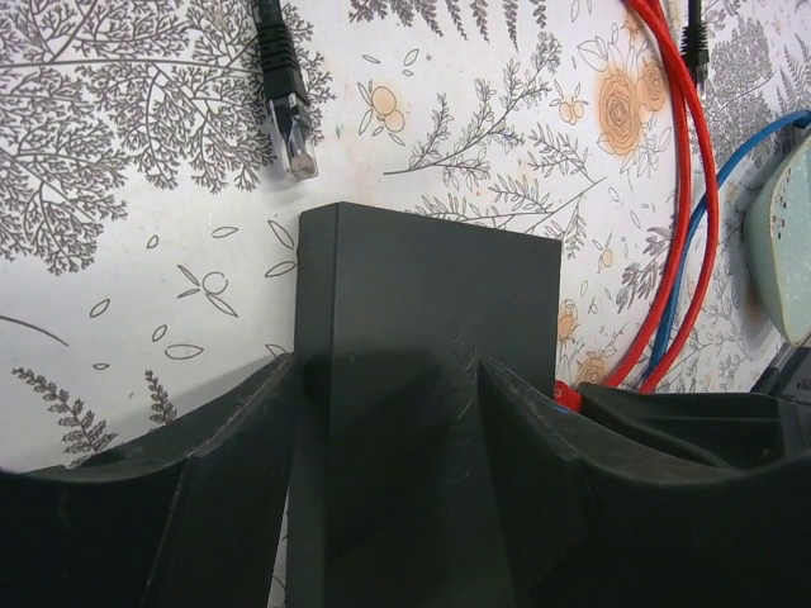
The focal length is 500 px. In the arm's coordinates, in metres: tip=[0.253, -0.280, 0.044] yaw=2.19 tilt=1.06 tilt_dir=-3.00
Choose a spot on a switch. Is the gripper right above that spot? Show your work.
Switch: at (425, 331)
Where the gripper would land: (391, 368)
Offset right in the image ≈ 0.010 m
Offset up in the image ≈ 0.012 m
Image right, in the arm's axes = (cos(yaw), sin(yaw)) = (cos(2.19), sin(2.19)) = (-0.580, 0.814)
Image up, in the arm's axes = (-sin(yaw), cos(yaw)) = (-0.814, -0.580)
Move = offset right × image right + offset up × image up = 0.010 × (-0.580, 0.814) + 0.012 × (-0.814, -0.580) = (-0.016, 0.001) m
Goal = tip + move = (0.253, -0.280) + (-0.016, 0.001) = (0.237, -0.279) m
Distance to move = √((-0.016)² + 0.001²) = 0.016 m
Lined up (within 0.02 m)? 0.016 < 0.02, so yes
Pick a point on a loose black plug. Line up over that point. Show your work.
Loose black plug: at (289, 122)
Where the gripper would land: (391, 368)
Offset right in the image ≈ -0.030 m
Offset up in the image ≈ 0.070 m
Image right, in the arm's axes = (cos(yaw), sin(yaw)) = (cos(2.19), sin(2.19)) = (-0.580, 0.814)
Image up, in the arm's axes = (-sin(yaw), cos(yaw)) = (-0.814, -0.580)
Move = offset right × image right + offset up × image up = -0.030 × (-0.580, 0.814) + 0.070 × (-0.814, -0.580) = (-0.040, -0.065) m
Goal = tip + move = (0.253, -0.280) + (-0.040, -0.065) = (0.213, -0.345) m
Distance to move = √((-0.040)² + (-0.065)²) = 0.076 m
Already lined up (within 0.02 m)? 0.076 ≥ 0.02, so no
